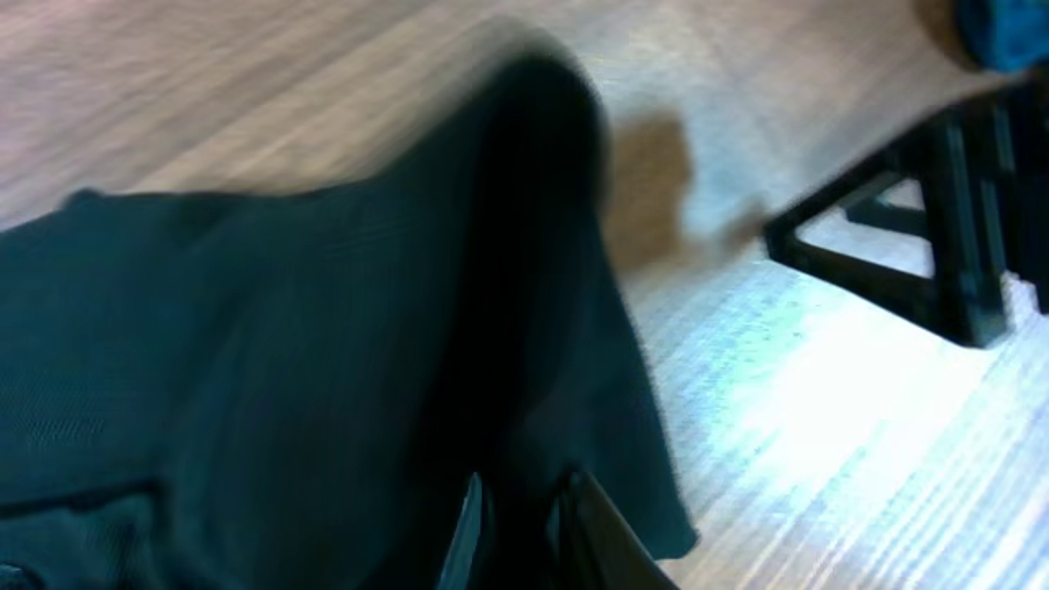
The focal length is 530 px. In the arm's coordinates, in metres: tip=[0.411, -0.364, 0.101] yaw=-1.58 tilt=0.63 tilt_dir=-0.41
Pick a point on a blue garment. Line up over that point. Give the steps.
Blue garment: at (1003, 25)
Where the gripper would land: (446, 421)
Offset right in the image ≈ 0.292 m
Offset up in the image ≈ 0.204 m
Image right, in the arm's axes = (cos(yaw), sin(yaw)) = (cos(-1.58), sin(-1.58)) = (-0.009, -1.000)
Image up, in the arm's axes = (-sin(yaw), cos(yaw)) = (1.000, -0.009)
Move = offset right * image right + offset up * image up = 0.292 * (-0.009, -1.000) + 0.204 * (1.000, -0.009) = (0.201, -0.294) m
Goal = tip + move = (0.411, -0.364) + (0.201, -0.294) = (0.612, -0.658) m
Length of the move = sqrt(0.201^2 + (-0.294)^2) = 0.356 m
Lined up before the move (within 0.02 m)? 0.356 >= 0.02, so no
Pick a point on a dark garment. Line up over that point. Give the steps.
Dark garment: at (286, 359)
Where the gripper would land: (446, 421)
Offset right in the image ≈ -0.055 m
Offset up in the image ≈ 0.020 m
Image right, in the arm's axes = (cos(yaw), sin(yaw)) = (cos(-1.58), sin(-1.58)) = (-0.009, -1.000)
Image up, in the arm's axes = (-sin(yaw), cos(yaw)) = (1.000, -0.009)
Move = offset right * image right + offset up * image up = -0.055 * (-0.009, -1.000) + 0.020 * (1.000, -0.009) = (0.020, 0.055) m
Goal = tip + move = (0.411, -0.364) + (0.020, 0.055) = (0.431, -0.309) m
Length of the move = sqrt(0.020^2 + 0.055^2) = 0.059 m
Lined up before the move (within 0.02 m)? 0.059 >= 0.02, so no
